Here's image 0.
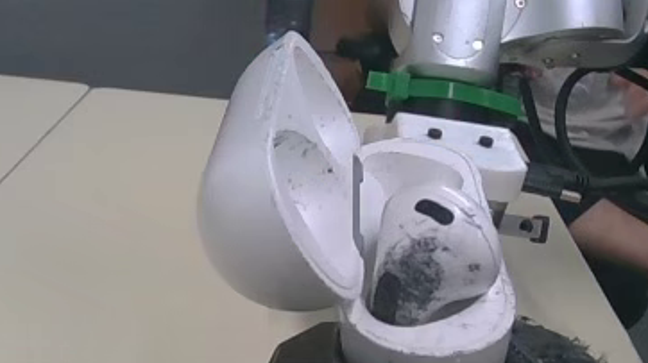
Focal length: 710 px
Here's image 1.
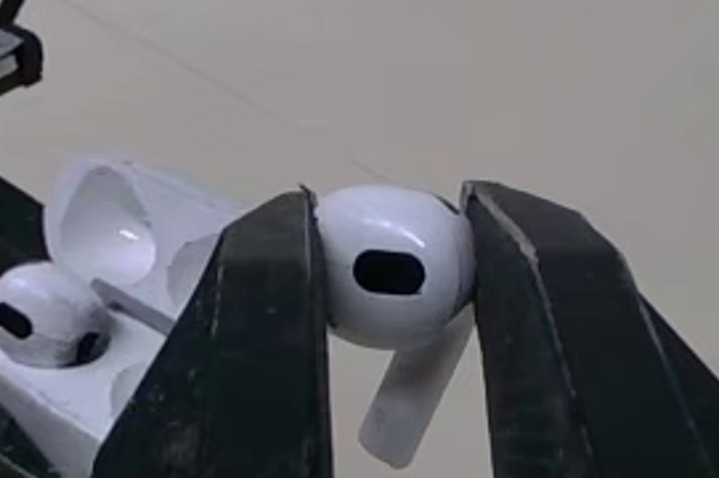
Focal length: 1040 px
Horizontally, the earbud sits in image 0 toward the right.
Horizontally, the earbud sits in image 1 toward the left.
